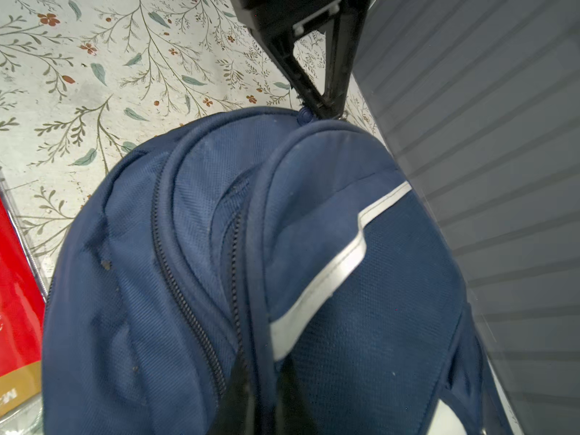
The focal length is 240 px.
Operator: Can you see the bag? (yes/no)
Robot: Yes
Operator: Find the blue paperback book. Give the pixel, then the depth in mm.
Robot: I'd need a view that shows the blue paperback book, and this one doesn't.
